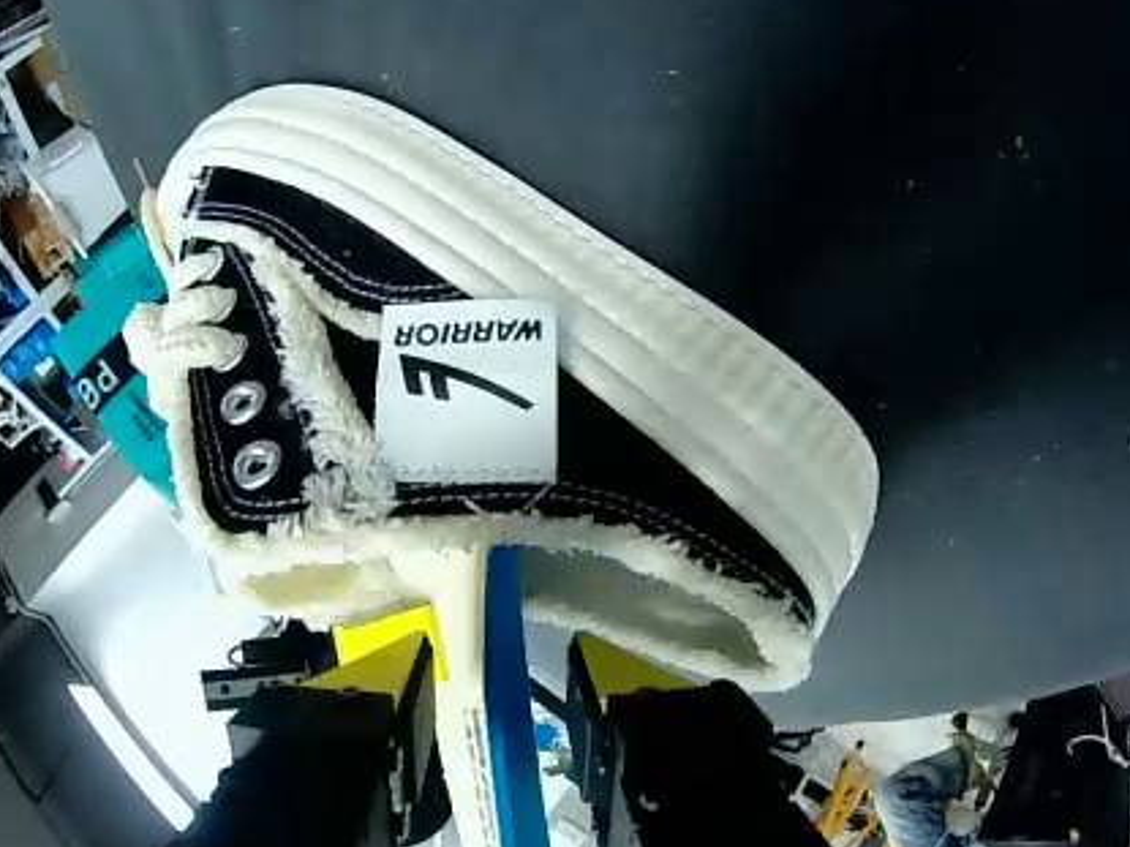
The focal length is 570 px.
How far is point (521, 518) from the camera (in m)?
0.093
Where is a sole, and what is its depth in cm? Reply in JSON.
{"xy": [744, 418], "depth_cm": 9.1}
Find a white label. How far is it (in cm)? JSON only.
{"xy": [466, 369], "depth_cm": 10.2}
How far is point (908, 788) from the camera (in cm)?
113.0
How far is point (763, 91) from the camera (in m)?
0.073
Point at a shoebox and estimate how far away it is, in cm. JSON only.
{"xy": [121, 279], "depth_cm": 48.3}
